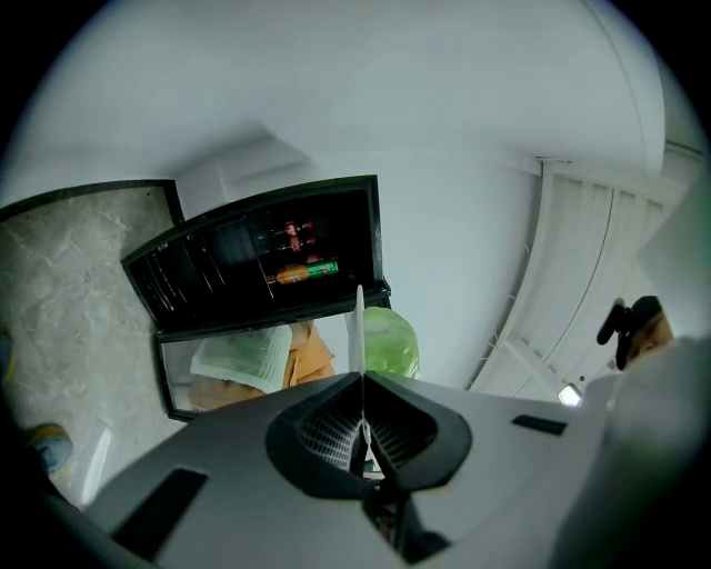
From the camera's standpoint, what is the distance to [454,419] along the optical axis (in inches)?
1.79

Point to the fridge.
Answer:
[261,261]

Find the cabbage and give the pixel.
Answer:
(391, 342)

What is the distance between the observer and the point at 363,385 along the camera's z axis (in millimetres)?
93

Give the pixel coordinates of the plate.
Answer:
(359, 323)
